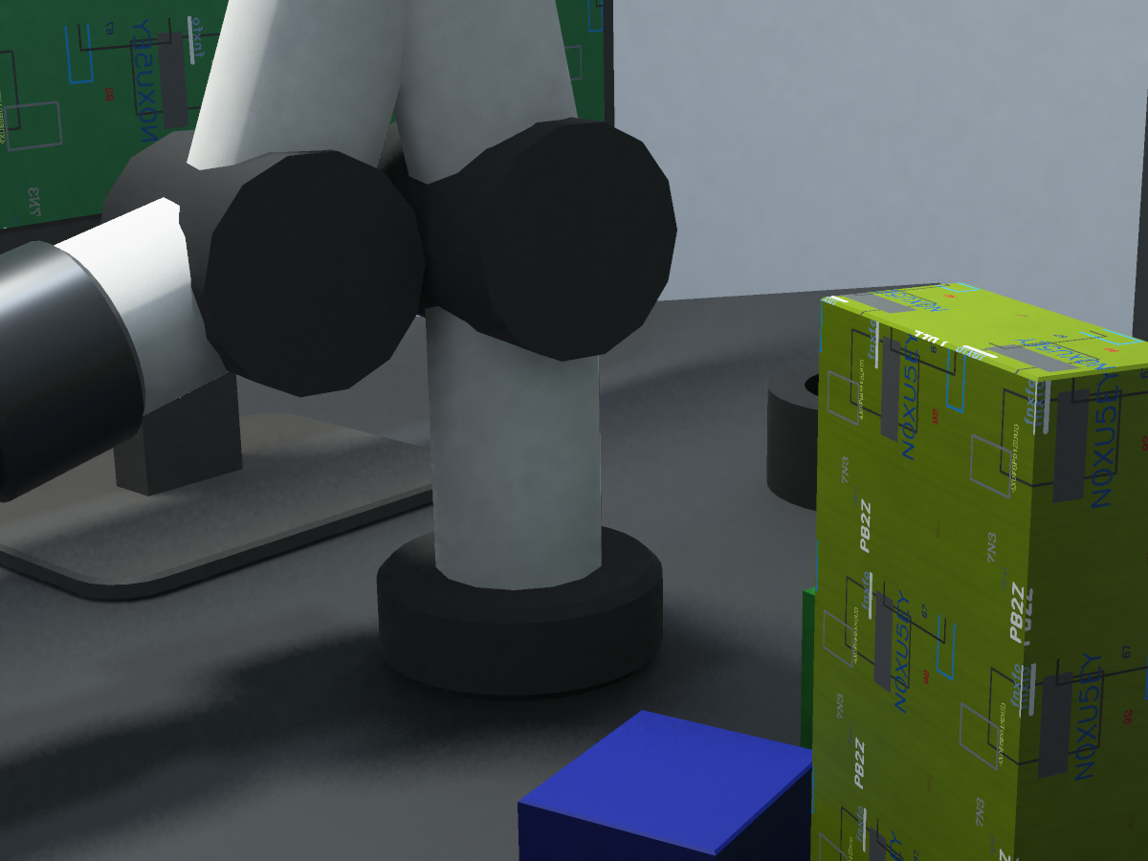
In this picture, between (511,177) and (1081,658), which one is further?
(511,177)

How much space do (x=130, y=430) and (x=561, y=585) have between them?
0.167 meters

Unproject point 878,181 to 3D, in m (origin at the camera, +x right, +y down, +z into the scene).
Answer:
(0.669, -0.547, 4.158)

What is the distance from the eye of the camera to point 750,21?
167.94 inches

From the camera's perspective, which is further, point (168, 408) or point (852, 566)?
point (168, 408)

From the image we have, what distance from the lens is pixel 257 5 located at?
1.995ft

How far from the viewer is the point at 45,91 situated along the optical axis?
2.584 ft

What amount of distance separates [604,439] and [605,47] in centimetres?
22.3

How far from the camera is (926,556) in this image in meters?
0.439

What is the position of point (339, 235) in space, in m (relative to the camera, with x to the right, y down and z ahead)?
(-0.077, -0.064, 0.622)

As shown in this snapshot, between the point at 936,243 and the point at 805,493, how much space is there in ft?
10.945

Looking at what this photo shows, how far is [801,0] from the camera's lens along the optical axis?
4.174 meters

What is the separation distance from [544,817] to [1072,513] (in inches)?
7.30

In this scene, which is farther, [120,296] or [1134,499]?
[120,296]

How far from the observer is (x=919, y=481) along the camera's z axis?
1.438 ft

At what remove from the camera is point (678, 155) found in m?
4.469

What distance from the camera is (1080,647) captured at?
0.412m
